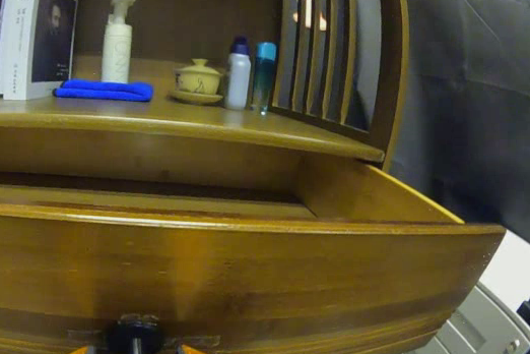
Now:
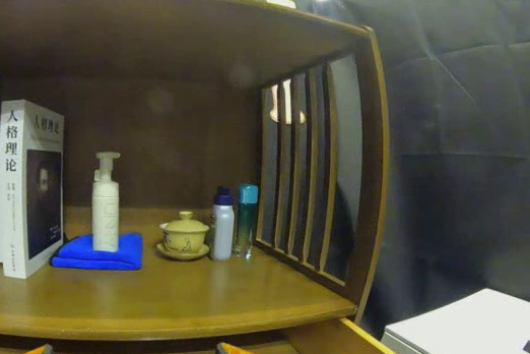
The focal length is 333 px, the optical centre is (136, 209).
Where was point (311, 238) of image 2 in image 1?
[330, 101]
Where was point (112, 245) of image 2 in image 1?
[121, 80]
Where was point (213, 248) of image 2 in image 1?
[227, 95]
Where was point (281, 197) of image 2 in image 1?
[300, 65]
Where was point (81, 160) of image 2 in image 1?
[96, 15]
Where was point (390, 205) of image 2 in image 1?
[408, 124]
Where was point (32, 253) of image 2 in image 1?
[36, 79]
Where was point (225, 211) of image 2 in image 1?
[242, 59]
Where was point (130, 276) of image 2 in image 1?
[137, 105]
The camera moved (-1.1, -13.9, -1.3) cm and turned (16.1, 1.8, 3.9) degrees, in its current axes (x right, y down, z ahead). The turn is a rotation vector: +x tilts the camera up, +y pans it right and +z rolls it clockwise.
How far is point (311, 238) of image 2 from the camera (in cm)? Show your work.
Match in image 1: (330, 101)
Lens distortion: too large to triangulate
Depth: about 46.5 cm
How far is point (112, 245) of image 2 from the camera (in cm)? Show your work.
Match in image 1: (121, 80)
Lens distortion: too large to triangulate
Depth: about 54.4 cm
